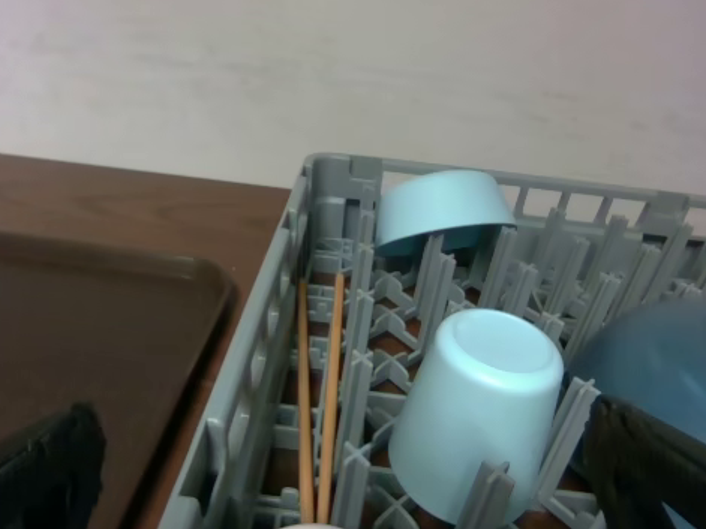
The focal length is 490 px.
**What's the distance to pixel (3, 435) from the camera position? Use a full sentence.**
The distance from the camera to pixel (3, 435) comes out to 26.8 cm.

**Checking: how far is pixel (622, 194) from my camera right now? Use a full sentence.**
Pixel (622, 194) lies at roughly 45.1 cm from the camera.

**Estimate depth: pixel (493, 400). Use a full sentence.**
Seen from the camera, pixel (493, 400) lies at a depth of 20.4 cm.

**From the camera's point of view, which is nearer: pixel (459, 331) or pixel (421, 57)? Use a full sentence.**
Looking at pixel (459, 331) and pixel (421, 57), the camera sits closer to pixel (459, 331).

